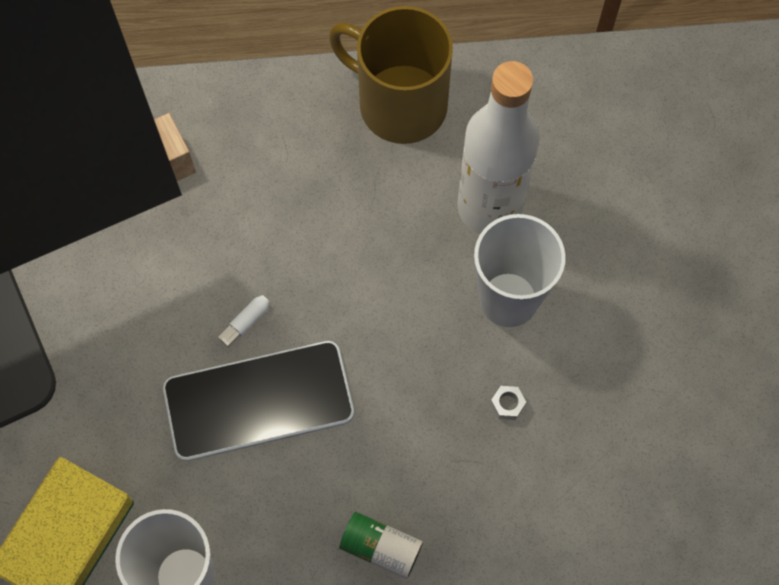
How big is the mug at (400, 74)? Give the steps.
True size ≈ 12.5 cm
Edge pixels: (381, 11), (420, 140)
Size in pixels = √((420 − 381)² + (140 − 11)²) = 135 px
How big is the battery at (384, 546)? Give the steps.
True size ≈ 6.2 cm
Edge pixels: (345, 529), (415, 560)
Size in pixels = √((415 − 345)² + (560 − 529)²) = 77 px
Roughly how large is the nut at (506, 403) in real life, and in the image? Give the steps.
True size ≈ 3.0 cm
Edge pixels: (498, 417), (517, 388)
Size in pixels = √((517 − 498)² + (417 − 388)²) = 35 px
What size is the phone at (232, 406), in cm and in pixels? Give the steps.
True size ≈ 15.5 cm
Edge pixels: (169, 421), (346, 380)
Size in pixels = √((346 − 169)² + (421 − 380)²) = 182 px
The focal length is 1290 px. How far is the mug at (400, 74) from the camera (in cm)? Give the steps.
Depth = focal length × true size / size in pixels = 1290 × 12.5 / 135 = 119.4 cm
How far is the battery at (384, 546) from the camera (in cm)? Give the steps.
Depth = focal length × true size / size in pixels = 1290 × 6.2 / 77 = 103.9 cm
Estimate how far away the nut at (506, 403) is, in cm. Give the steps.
Depth = focal length × true size / size in pixels = 1290 × 3.0 / 35 = 110.6 cm
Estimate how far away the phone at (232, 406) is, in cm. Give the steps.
Depth = focal length × true size / size in pixels = 1290 × 15.5 / 182 = 109.9 cm
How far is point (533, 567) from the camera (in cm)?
106.2
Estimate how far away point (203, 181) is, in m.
1.181
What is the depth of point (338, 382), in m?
1.108
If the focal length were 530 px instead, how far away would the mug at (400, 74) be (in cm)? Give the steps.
Depth = focal length × true size / size in pixels = 530 × 12.5 / 135 = 49.1 cm
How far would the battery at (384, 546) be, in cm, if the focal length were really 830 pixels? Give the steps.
Depth = focal length × true size / size in pixels = 830 × 6.2 / 77 = 66.8 cm
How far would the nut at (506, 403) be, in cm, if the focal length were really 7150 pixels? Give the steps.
Depth = focal length × true size / size in pixels = 7150 × 3.0 / 35 = 612.9 cm
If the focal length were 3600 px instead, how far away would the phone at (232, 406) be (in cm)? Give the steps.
Depth = focal length × true size / size in pixels = 3600 × 15.5 / 182 = 306.6 cm
